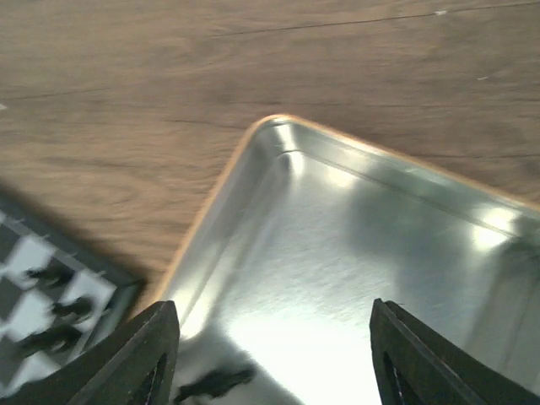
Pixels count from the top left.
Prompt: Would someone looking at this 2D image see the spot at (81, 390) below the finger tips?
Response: Yes

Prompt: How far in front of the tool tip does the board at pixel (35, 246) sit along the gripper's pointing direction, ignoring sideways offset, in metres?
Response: 0.14 metres

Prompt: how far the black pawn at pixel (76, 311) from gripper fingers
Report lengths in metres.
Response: 0.19 metres

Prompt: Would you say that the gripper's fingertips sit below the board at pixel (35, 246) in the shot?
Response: Yes

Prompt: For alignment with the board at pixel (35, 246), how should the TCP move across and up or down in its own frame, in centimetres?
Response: Left 19 centimetres, down 7 centimetres

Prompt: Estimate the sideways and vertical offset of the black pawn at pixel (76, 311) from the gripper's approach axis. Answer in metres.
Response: Left 0.13 metres, down 0.09 metres

